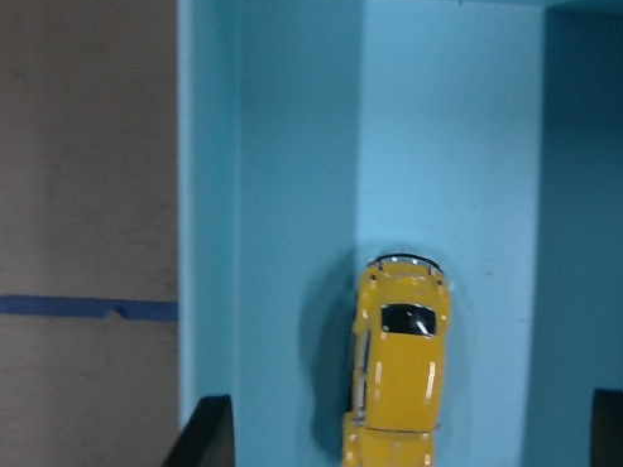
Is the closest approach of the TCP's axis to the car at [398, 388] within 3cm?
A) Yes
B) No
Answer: B
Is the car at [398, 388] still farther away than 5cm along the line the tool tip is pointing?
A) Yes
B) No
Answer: A
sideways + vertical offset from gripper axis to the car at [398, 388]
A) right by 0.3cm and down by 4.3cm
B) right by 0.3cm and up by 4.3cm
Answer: A
